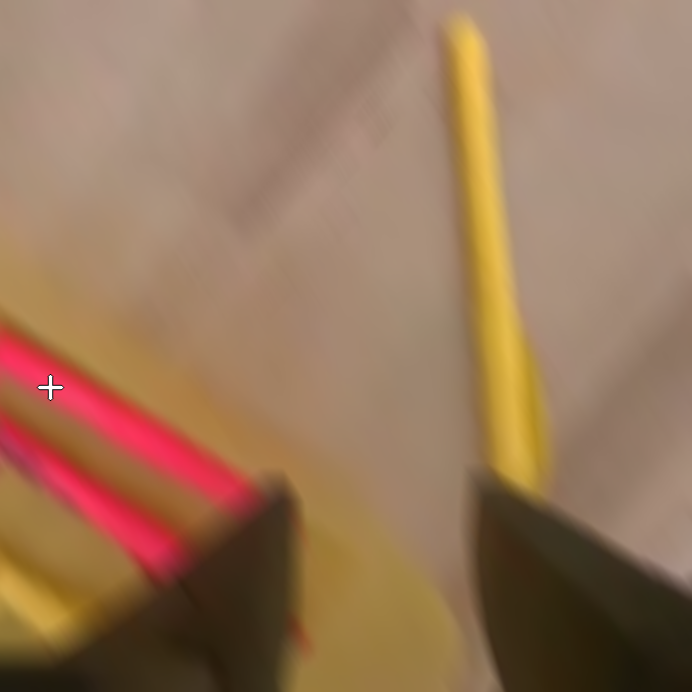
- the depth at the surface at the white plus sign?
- 0.191 metres.
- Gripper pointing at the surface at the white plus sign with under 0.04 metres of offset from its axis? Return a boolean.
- False
